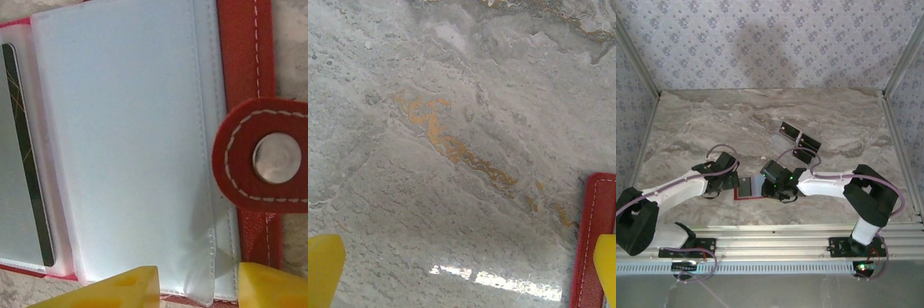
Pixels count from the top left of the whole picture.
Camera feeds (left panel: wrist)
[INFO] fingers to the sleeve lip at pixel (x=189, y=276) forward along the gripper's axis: 0.9 cm
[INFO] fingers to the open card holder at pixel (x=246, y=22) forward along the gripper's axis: 1.9 cm
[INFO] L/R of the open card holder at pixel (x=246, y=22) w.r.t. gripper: Right
